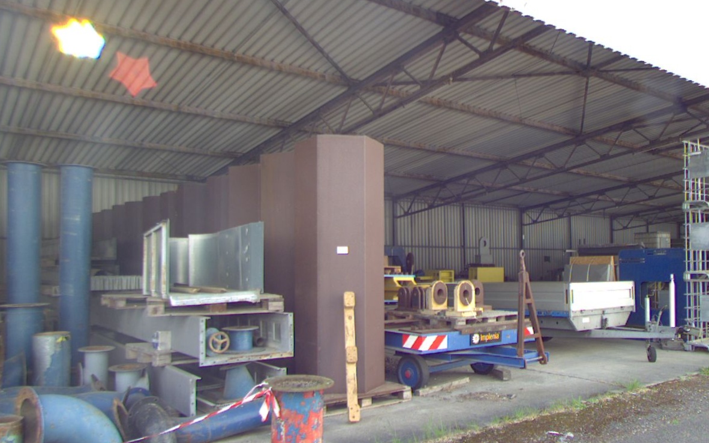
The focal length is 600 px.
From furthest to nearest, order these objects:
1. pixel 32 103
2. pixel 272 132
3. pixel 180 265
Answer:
pixel 272 132
pixel 32 103
pixel 180 265

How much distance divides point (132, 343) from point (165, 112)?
8164mm

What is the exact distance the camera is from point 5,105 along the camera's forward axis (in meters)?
12.5

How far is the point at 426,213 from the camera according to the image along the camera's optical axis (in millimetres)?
24107

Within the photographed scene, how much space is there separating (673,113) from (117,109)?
41.6 ft

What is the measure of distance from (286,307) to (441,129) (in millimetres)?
9957

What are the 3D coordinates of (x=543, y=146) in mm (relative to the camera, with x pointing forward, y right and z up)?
(17146, 5531, 2109)

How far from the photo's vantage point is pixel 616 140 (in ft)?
56.3

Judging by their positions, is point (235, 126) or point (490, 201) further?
point (490, 201)

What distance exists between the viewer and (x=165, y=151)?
637 inches

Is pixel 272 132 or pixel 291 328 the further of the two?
pixel 272 132

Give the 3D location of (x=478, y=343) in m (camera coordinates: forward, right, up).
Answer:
(6.71, 1.44, -1.35)

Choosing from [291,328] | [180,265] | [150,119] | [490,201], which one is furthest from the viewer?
[490,201]

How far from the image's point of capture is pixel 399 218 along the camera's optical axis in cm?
2326

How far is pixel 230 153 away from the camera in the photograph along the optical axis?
16.4 m

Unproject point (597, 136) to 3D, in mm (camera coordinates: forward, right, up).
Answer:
(16607, 6918, 2305)

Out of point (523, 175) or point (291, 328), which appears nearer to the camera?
point (291, 328)

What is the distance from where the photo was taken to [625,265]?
11239mm

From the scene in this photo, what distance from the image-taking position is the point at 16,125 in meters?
13.7

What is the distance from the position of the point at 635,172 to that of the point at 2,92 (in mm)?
20201

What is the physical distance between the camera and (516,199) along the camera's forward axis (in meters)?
26.4

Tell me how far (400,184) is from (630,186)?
9159 millimetres

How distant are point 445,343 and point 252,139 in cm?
1037
